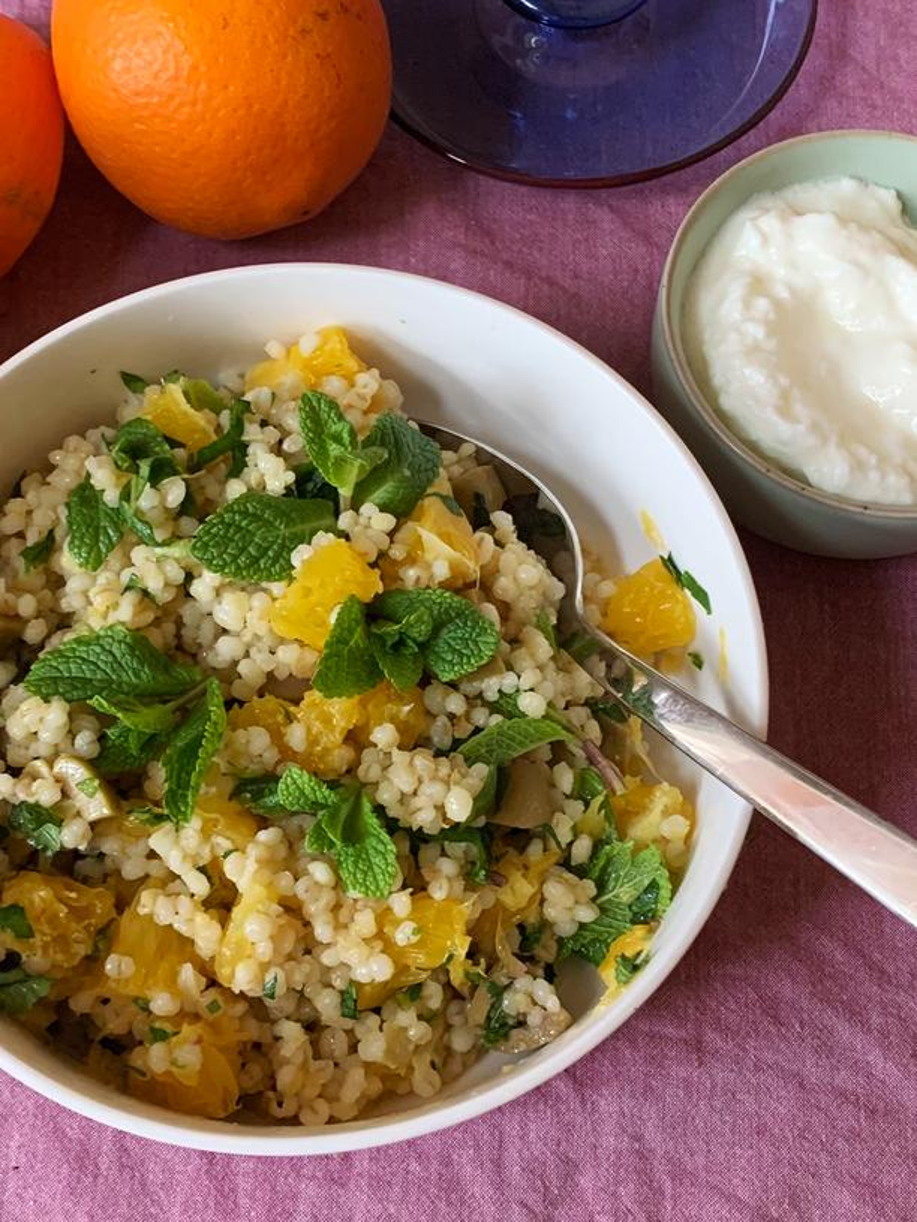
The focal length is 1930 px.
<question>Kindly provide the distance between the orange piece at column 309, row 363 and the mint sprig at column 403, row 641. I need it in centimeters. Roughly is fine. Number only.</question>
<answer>8</answer>
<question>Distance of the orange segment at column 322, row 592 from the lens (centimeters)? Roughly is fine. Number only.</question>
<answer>46</answer>
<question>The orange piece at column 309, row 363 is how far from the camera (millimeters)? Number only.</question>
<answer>493</answer>
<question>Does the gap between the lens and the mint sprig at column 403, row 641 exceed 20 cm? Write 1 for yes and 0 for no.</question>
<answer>1</answer>
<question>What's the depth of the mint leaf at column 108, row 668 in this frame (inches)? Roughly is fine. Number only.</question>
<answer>18</answer>
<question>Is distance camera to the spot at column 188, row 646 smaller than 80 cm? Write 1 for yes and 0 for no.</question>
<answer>1</answer>
